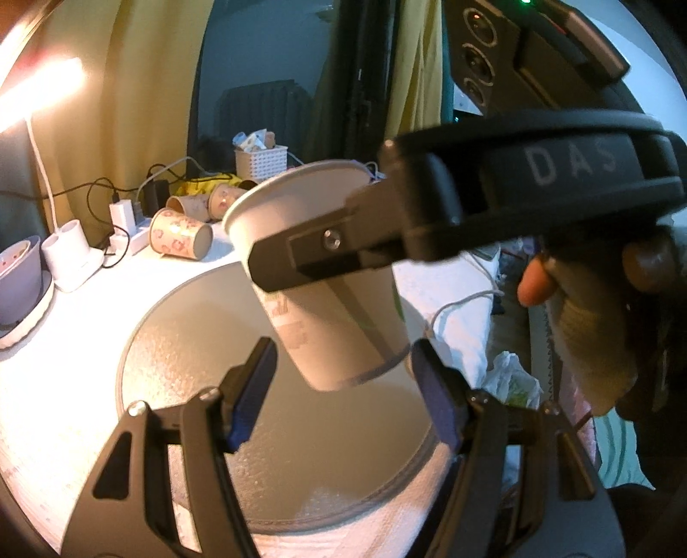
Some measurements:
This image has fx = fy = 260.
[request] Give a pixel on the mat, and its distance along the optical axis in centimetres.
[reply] (180, 365), 19.1 centimetres
